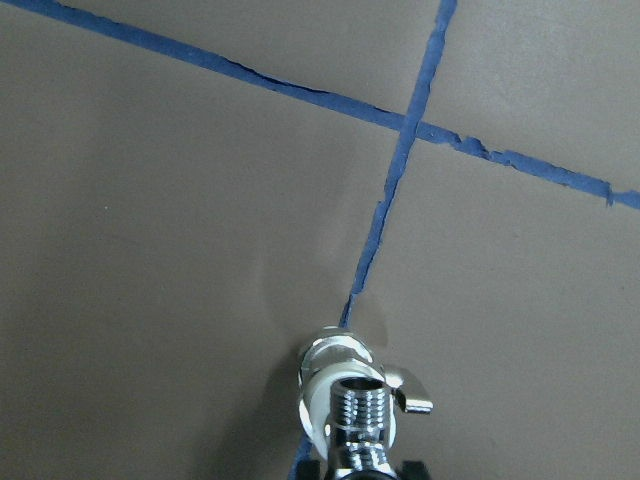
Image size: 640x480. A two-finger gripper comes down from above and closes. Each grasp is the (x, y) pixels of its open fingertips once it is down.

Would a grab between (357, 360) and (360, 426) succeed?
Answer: No

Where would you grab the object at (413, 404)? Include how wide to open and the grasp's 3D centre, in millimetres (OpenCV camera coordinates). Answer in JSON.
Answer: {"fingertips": [[358, 391], [450, 381]], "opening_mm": 48, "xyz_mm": [43, 76, 239]}

